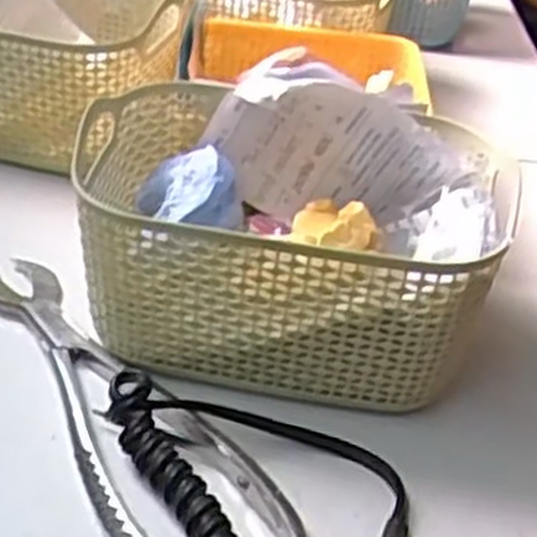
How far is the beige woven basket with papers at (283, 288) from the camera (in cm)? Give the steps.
Edge pixels: (80, 243), (514, 243)
Physical size ~ 18.3 cm
Size in the image = 514 - 80 = 434 px
Focal length ~ 940 px
Depth = focal length * physical size / size in the image = 940 * 18.3 / 434 = 39.6 cm
